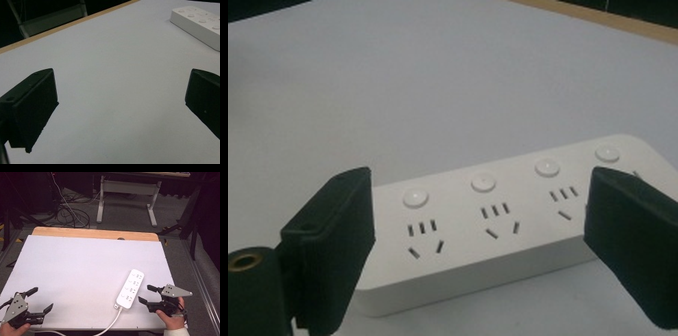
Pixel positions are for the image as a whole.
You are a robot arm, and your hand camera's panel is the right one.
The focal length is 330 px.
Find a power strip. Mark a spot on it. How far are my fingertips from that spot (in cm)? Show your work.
Where the fingertips would meet: at (469, 186), depth ≈ 11.2 cm
Power strip: at (515, 212), depth ≈ 18.3 cm
Ahead = object depth − fingertip depth = 18.3 − 11.2 = 7.1 cm
Right of the fingertips ≈ 3.1 cm
Down from the fingertips ≈ 1.9 cm
Total distance = √(ahead² + right² + down²) = √(7.1² + 3.1² + 1.9²) = 8.0 cm
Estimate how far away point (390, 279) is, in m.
0.159
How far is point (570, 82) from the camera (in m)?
0.340
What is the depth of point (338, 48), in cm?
43.1
